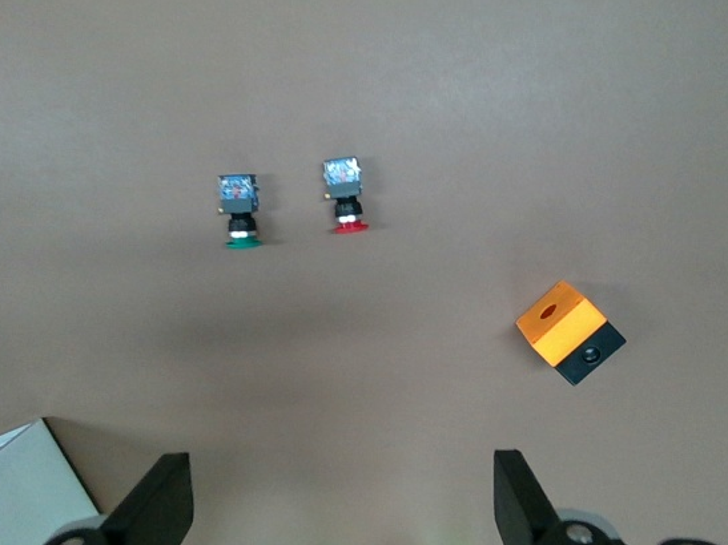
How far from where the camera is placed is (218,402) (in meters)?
0.631

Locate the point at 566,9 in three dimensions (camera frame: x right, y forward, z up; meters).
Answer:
(0.200, 0.501, 0.260)

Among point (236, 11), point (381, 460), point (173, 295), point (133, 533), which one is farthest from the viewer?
point (381, 460)

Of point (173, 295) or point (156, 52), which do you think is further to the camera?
point (173, 295)

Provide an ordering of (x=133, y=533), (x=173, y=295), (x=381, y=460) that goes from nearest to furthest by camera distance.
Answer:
(x=133, y=533) → (x=173, y=295) → (x=381, y=460)

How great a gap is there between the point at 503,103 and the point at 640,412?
40.0 cm

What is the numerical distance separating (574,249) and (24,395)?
0.681 meters

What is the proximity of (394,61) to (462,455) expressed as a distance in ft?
1.522

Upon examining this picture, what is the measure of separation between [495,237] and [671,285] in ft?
0.677

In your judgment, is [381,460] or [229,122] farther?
[381,460]

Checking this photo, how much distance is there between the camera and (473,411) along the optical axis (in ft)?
2.022

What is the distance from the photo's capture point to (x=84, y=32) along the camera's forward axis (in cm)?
53.2

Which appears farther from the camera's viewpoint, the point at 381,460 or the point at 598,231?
the point at 381,460

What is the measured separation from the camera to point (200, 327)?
608mm

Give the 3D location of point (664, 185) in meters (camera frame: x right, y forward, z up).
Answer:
(0.321, 0.537, 0.093)

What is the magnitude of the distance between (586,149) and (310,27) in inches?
12.24

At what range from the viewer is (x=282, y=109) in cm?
54.1

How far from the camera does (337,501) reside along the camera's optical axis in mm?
659

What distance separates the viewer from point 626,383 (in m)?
0.597

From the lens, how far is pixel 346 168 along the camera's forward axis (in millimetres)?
531

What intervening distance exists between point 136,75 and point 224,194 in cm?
15.5

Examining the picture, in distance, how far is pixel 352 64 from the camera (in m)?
0.526

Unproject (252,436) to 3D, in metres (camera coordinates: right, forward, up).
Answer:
(-0.139, 0.641, -0.204)
